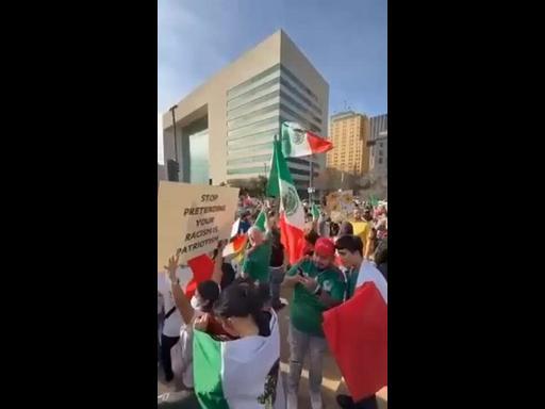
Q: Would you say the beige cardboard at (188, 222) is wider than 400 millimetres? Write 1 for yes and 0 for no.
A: 1
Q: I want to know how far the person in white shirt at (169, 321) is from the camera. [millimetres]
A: 4838 millimetres
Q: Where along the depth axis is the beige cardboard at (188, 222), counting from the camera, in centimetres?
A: 393.8 centimetres
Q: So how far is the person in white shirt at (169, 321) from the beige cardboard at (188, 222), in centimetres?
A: 152.3 centimetres
